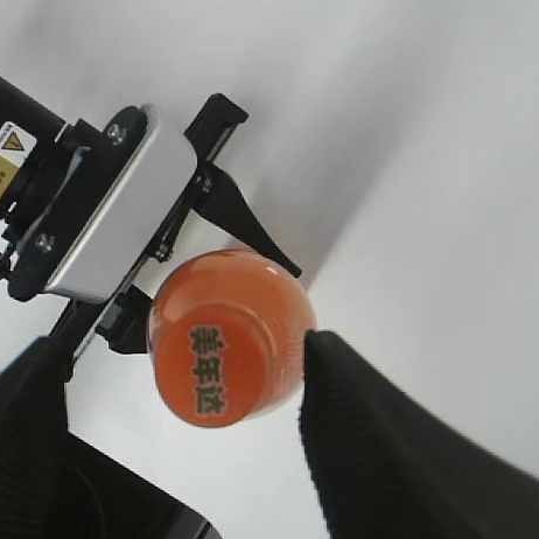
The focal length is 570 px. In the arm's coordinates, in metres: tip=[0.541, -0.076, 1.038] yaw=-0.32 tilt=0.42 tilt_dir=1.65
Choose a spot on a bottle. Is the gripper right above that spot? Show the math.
Bottle: pixel (230, 317)
Spot straight below the gripper: (196, 359)
Gap right in the image ≈ 0.009 m
Gap up in the image ≈ 0.009 m
Image right, in the arm's axes = (cos(yaw), sin(yaw)) = (cos(-0.32), sin(-0.32)) = (0.949, -0.315)
Image up, in the arm's axes = (-sin(yaw), cos(yaw)) = (0.315, 0.949)
Move = gap right × image right + gap up × image up = 0.009 × (0.949, -0.315) + 0.009 × (0.315, 0.949) = (0.011, 0.006) m
Target = tip + move = (0.541, -0.076) + (0.011, 0.006) = (0.552, -0.070) m
Length of the move = √(0.011² + 0.006²) = 0.013 m
Lined up (within 0.02 m)? 0.013 < 0.02, so yes
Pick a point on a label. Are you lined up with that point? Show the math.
Label: pixel (13, 145)
Spot straight below the gripper: (196, 359)
Gap right in the image ≈ -0.089 m
Gap up in the image ≈ 0.068 m
Image right, in the arm's axes = (cos(yaw), sin(yaw)) = (cos(-0.32), sin(-0.32)) = (0.949, -0.315)
Image up, in the arm's axes = (-sin(yaw), cos(yaw)) = (0.315, 0.949)
Move = gap right × image right + gap up × image up = -0.089 × (0.949, -0.315) + 0.068 × (0.315, 0.949) = (-0.063, 0.093) m
Target = tip + move = (0.541, -0.076) + (-0.063, 0.093) = (0.478, 0.017) m
Length of the move = √((-0.063)² + 0.093²) = 0.112 m
Lined up (within 0.02 m)? 0.112 ≥ 0.02, so no
